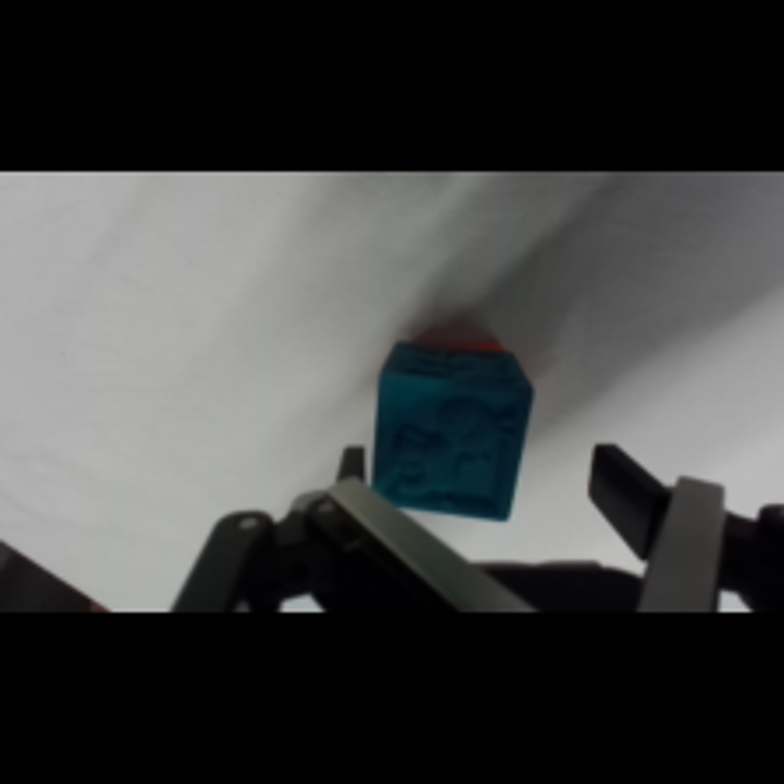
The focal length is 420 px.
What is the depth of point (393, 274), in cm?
23.3
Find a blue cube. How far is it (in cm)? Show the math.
Location: (449, 428)
Edge pixels: (379, 419), (521, 438)
Size in the image = sqrt((521 - 379)^2 + (438 - 419)^2) = 143 px
Real size ≈ 5.5 cm
Depth = focal length * real size / size in the image = 420 * 5.5 / 143 = 16.2 cm
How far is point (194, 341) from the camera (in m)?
0.253
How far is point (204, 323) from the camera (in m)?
0.249
